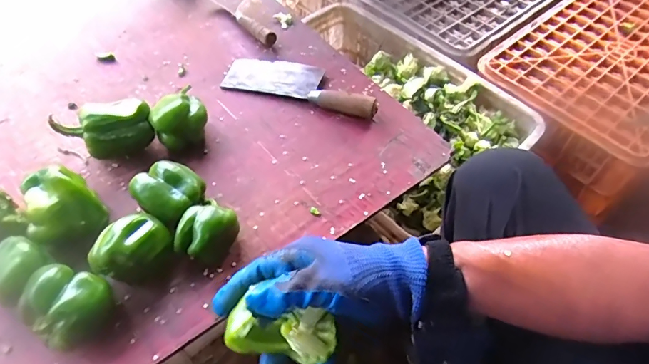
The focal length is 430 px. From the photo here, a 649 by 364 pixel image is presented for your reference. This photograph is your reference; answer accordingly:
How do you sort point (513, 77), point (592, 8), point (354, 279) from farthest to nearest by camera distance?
1. point (592, 8)
2. point (513, 77)
3. point (354, 279)

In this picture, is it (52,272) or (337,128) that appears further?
(337,128)

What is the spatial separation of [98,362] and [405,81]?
63.0 cm

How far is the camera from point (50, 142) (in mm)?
612

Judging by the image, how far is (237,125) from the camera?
629 millimetres

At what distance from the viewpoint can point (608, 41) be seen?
0.851 m

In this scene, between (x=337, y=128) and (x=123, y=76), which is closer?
(x=337, y=128)

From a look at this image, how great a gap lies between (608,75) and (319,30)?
575mm

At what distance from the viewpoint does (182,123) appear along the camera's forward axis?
57.5 cm

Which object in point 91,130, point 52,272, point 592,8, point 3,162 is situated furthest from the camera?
point 592,8

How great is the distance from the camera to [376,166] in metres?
0.587

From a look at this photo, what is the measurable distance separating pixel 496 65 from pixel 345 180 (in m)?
0.428

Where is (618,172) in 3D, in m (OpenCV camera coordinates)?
(0.498, -0.016, 0.704)

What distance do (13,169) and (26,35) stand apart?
30.7 cm

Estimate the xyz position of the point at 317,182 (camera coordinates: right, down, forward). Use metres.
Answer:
(-0.008, 0.001, 0.567)

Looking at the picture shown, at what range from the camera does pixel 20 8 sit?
2.646ft

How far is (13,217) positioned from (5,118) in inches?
8.94

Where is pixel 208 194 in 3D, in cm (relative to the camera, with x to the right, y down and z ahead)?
(-14.7, 1.5, 55.8)

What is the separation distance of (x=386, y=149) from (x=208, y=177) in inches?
9.58

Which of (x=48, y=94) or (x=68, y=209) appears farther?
(x=48, y=94)

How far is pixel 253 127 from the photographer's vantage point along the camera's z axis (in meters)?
0.625

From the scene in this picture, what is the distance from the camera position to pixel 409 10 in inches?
34.50

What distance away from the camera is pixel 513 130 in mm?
758
